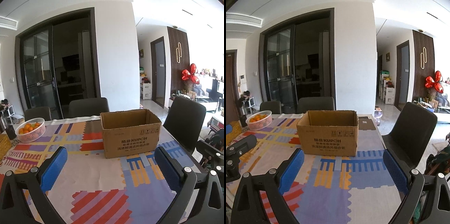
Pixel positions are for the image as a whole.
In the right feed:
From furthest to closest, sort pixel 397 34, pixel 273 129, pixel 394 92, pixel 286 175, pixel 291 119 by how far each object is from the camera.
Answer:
1. pixel 394 92
2. pixel 397 34
3. pixel 291 119
4. pixel 273 129
5. pixel 286 175

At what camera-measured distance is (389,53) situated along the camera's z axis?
339.4 centimetres

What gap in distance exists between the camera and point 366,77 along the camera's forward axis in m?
1.439

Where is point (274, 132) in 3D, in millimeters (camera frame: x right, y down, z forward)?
(-430, 128, 617)

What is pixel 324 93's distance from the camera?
1.824 m

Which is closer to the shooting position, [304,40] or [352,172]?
[352,172]

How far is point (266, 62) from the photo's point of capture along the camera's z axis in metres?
1.607

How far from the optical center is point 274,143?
0.505 metres

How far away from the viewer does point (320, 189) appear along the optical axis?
0.887ft

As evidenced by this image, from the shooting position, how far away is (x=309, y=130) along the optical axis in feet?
1.239

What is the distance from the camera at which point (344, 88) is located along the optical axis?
153.2 cm

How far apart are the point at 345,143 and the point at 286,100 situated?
1860mm

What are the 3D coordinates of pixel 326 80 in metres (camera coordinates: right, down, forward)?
(-0.197, -0.526, 1.698)

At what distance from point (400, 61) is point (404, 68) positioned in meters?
0.290

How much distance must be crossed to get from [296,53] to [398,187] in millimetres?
2199

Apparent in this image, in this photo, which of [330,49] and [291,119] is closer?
[291,119]

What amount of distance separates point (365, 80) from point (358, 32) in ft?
2.414
